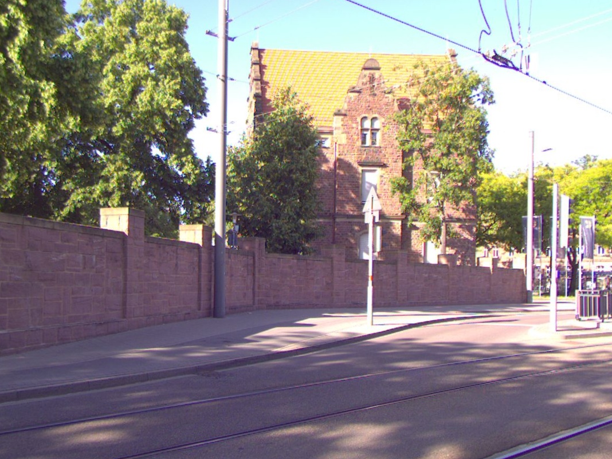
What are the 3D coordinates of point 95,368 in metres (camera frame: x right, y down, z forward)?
(-3.02, 1.92, 7.70)

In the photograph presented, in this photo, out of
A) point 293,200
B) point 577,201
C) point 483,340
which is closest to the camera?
point 483,340

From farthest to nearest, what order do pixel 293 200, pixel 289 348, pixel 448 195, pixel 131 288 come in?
pixel 448 195 > pixel 293 200 > pixel 131 288 > pixel 289 348

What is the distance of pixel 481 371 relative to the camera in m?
9.56

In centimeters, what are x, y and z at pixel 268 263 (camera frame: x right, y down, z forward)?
(-148, 126, 2197)

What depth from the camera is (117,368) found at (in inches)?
307

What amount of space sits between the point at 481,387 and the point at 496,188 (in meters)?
61.7

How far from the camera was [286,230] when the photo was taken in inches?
1012

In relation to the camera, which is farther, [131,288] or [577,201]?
[577,201]

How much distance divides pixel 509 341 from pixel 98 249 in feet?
31.6

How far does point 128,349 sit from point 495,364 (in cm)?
650

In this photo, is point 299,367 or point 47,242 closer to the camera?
point 299,367

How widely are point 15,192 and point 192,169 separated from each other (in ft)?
38.7

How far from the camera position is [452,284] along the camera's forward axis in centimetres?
3240

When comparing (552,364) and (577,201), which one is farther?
(577,201)

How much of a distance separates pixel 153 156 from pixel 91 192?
455 cm

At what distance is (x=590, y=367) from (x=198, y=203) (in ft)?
87.1

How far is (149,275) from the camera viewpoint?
13626mm

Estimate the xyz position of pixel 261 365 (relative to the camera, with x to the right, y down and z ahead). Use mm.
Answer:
(-738, 2182, 9255)

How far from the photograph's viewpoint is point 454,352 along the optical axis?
38.4ft

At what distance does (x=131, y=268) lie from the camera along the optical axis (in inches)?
498

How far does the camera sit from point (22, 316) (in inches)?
365

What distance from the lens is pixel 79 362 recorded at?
26.4ft
